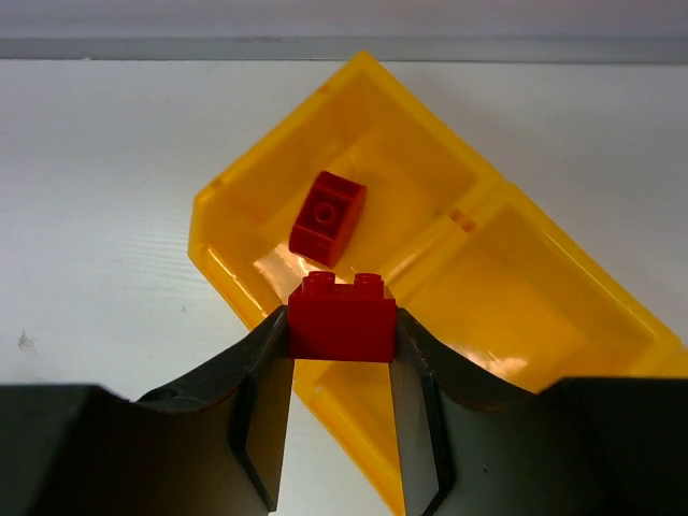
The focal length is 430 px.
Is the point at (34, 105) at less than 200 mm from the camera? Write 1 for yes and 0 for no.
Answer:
0
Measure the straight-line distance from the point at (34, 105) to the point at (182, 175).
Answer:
169 mm
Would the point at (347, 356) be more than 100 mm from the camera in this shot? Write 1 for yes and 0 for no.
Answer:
1
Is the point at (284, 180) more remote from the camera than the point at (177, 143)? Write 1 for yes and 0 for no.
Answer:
0
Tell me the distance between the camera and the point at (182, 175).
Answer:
347 mm
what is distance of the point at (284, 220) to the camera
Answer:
326 mm
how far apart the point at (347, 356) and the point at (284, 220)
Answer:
213 mm
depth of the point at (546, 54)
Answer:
327 mm
